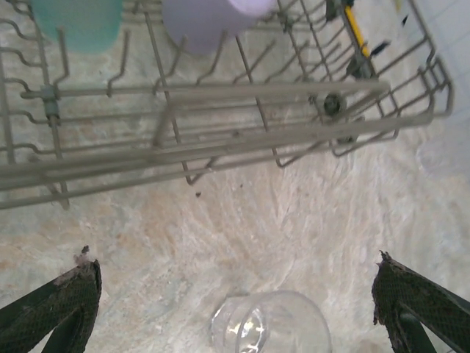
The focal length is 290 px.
[request] fingertips to the dish rack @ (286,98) under 0.15 meters?
(A) No (B) Yes
[reply] A
